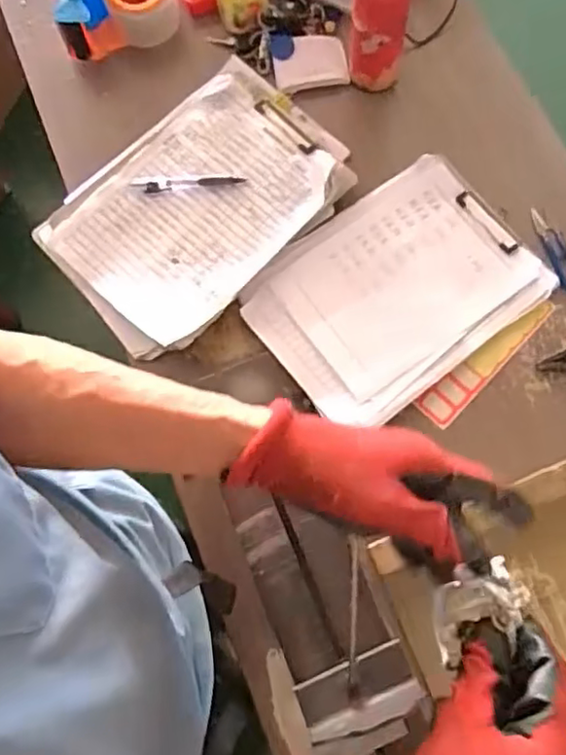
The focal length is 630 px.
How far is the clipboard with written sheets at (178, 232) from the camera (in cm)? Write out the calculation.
Edge pixels: (94, 309), (316, 122)
True span: about 35.0 cm
Apparent span = sqrt((316 - 94)^2 + (309 - 122)^2) = 290 px
Distance = focal length * true span / apparent span = 630 * 35.0 / 290 = 76.0 cm
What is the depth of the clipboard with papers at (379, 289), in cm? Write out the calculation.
Edge pixels: (286, 371), (493, 212)
True span: about 30.8 cm
Apparent span = sqrt((493 - 286)^2 + (371 - 212)^2) = 261 px
Distance = focal length * true span / apparent span = 630 * 30.8 / 261 = 74.3 cm
